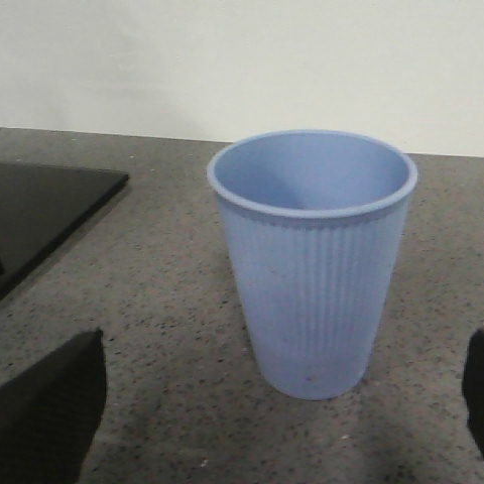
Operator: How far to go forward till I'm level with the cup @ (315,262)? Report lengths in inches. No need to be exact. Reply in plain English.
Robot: Along the gripper's pointing direction, the cup @ (315,262) lies ahead of the fingertips by 2 inches.
